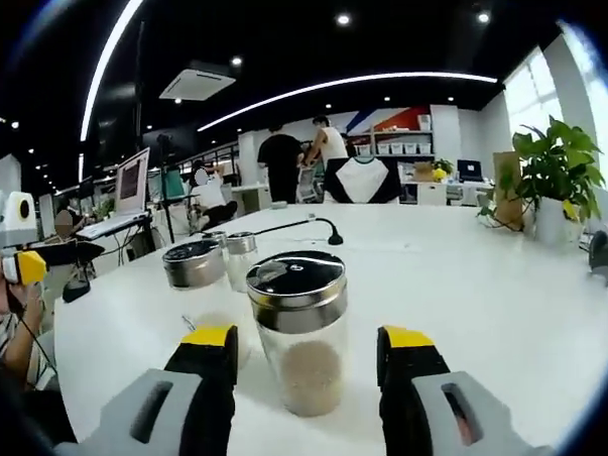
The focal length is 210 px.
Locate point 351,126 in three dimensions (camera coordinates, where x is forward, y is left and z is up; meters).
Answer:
(4.810, -1.173, 2.544)

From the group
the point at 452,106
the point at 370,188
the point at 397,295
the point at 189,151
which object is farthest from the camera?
the point at 452,106

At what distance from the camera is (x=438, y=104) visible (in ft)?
11.39

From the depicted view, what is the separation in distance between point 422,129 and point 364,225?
4.48m

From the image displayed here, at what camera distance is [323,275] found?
10.0 centimetres

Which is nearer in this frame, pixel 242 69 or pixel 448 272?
pixel 448 272

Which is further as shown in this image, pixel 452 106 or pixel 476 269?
pixel 452 106

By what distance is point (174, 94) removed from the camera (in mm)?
2350

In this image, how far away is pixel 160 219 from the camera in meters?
1.73

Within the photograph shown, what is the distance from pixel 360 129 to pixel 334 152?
8.564 feet

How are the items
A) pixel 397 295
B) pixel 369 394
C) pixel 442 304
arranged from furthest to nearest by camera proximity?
1. pixel 397 295
2. pixel 442 304
3. pixel 369 394

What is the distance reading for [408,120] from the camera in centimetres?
402.5

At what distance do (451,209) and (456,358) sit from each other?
84.7 cm

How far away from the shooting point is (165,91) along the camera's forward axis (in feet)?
7.04

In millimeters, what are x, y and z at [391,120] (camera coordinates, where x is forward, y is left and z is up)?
(4245, -2045, 2542)

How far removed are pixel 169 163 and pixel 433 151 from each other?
469.6 centimetres

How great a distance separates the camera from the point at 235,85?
10.124 ft

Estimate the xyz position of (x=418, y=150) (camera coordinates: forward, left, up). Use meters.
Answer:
(3.898, -2.466, 1.683)

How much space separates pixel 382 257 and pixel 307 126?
544.4 centimetres

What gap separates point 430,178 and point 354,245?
2.48m

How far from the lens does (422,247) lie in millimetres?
412

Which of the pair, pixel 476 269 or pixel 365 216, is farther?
pixel 365 216

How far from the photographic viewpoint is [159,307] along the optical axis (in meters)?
0.27
